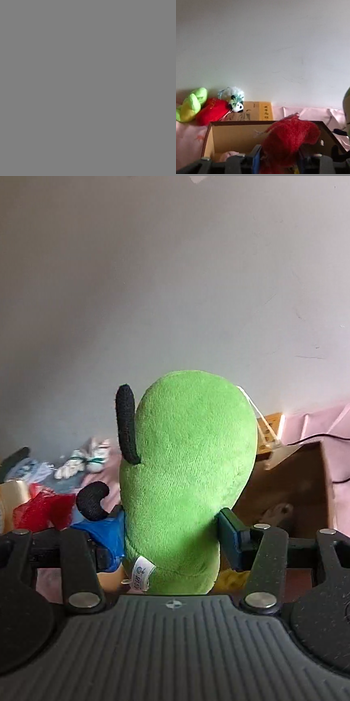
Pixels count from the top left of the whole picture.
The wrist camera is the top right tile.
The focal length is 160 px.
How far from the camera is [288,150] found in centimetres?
12.1

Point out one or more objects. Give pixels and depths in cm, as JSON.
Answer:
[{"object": "red cloth", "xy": [288, 138], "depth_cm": 12.6}, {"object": "cardboard box", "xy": [233, 136], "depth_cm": 42.0}]

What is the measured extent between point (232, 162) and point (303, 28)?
0.646 meters

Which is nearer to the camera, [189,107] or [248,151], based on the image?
[248,151]

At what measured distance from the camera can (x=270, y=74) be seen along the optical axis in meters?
0.699

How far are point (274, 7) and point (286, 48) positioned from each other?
0.183 m

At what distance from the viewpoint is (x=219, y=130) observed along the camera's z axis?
0.405 metres

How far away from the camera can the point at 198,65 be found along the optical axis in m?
0.669

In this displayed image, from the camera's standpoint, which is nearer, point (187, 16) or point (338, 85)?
point (187, 16)

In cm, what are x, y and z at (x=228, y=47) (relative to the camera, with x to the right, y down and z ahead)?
(-14.3, -16.8, 65.2)

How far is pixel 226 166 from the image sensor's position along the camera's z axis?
0.083 meters

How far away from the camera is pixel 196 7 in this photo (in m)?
0.583

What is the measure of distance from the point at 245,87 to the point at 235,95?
78mm

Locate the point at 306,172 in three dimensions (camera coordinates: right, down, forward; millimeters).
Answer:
(27, 55, 91)

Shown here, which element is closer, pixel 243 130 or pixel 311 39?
pixel 243 130

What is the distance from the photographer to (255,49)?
0.660m

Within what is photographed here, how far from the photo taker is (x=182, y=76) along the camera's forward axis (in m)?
0.682

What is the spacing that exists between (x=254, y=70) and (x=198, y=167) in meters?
0.618
